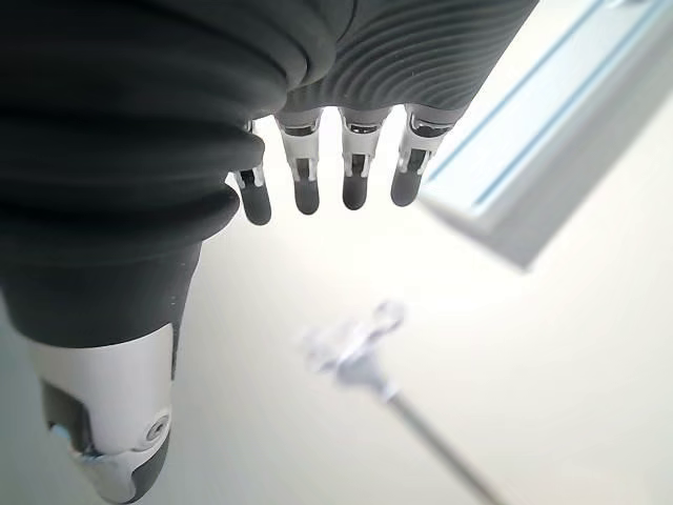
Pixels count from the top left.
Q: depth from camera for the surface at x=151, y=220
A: 4.9 centimeters.
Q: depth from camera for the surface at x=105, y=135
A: 4.1 centimeters.
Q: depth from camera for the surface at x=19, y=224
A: 4.3 centimeters.
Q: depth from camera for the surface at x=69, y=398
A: 5.6 centimeters.
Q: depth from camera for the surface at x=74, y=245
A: 4.5 centimeters.
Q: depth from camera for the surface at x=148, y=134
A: 4.3 centimeters.
